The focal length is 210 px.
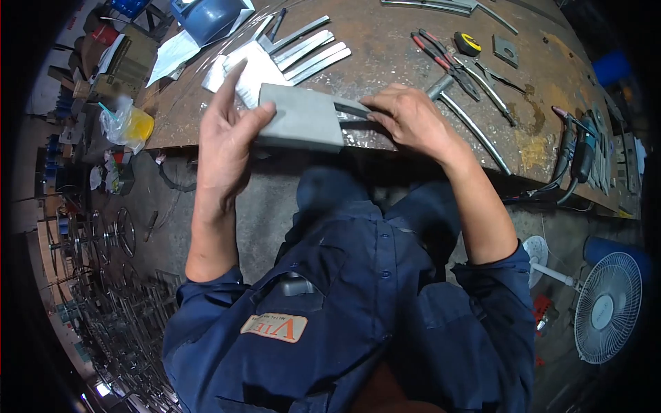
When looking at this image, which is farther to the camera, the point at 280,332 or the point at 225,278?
the point at 225,278

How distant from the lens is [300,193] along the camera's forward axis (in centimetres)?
63.1

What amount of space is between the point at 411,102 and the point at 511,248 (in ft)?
0.842

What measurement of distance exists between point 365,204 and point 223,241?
0.402 meters

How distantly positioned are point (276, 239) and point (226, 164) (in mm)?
970

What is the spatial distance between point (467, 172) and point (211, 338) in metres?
0.368

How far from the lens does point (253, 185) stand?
1.101 meters

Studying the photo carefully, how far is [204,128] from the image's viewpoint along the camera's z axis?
176mm

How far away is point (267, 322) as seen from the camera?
214 mm

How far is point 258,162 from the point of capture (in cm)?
107.8

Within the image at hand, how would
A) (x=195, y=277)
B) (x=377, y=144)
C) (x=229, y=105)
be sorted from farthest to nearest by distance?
(x=377, y=144) → (x=195, y=277) → (x=229, y=105)

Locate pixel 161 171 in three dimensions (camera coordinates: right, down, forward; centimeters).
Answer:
(-134.2, -26.4, 120.4)

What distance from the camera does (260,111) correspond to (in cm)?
18.4

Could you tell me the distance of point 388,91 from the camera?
0.252m

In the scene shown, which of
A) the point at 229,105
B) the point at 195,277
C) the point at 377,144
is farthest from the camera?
the point at 377,144

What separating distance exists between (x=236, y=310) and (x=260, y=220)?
36.85 inches

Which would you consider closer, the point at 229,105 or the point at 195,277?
the point at 229,105

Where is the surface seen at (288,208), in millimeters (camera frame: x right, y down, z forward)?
(-242, 15, 1074)

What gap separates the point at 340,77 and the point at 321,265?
343 mm

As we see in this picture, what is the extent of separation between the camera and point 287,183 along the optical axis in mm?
1069

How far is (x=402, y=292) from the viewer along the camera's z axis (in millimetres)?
239

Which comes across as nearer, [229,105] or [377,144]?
[229,105]

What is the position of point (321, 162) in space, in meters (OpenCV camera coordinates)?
(-0.045, -0.135, 0.657)
